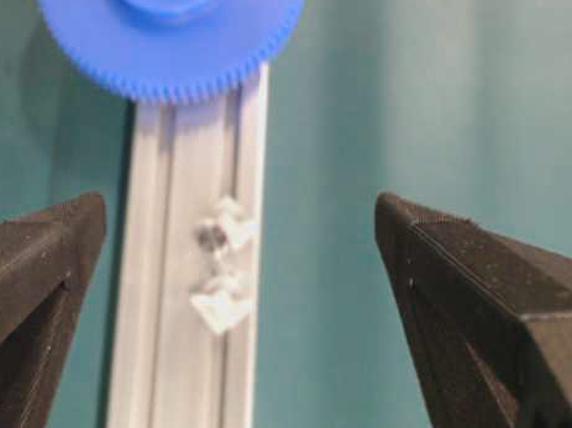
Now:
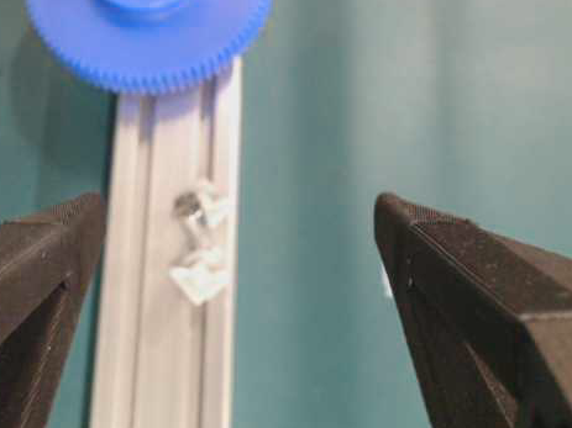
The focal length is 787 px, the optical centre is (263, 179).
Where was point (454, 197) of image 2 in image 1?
[492, 220]
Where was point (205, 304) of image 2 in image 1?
[227, 333]
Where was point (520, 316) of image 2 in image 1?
on the gripper
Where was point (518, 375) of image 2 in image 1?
on the gripper
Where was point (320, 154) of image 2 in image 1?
[351, 169]
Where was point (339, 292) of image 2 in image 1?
[368, 320]
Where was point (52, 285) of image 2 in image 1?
on the gripper
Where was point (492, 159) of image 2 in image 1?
[534, 180]
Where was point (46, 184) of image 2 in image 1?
[58, 194]
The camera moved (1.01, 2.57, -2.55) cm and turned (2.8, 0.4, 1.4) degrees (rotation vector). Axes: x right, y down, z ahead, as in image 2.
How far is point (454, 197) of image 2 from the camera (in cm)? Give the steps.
In image 1: (492, 220)
Lens distortion: small
Without the rotation = (492, 220) rotated by (-2.8, -0.4, -1.4) degrees = (488, 253)
Shift in y = 253 - 197 = 56 px
Pixels from centre = 253 - 179 = 74 px
Depth = (focal length * move down - pixels from centre * move ahead) / shift = (787 * 2.57 - 74 * (-2.55)) / 56 = (2022.59 - (-188.7)) / 56 = 2211.29 / 56 = 39.5 cm
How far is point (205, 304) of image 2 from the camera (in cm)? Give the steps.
In image 1: (227, 333)
Lens distortion: small
Without the rotation = (227, 333) rotated by (-2.8, -0.4, -1.4) degrees = (225, 374)
Shift in y = 374 - 304 = 70 px
Pixels from centre = 374 - 179 = 195 px
Depth = (focal length * move down - pixels from centre * move ahead) / shift = (787 * 2.57 - 195 * (-2.55)) / 70 = (2022.59 - (-497.25)) / 70 = 2519.84 / 70 = 36.0 cm
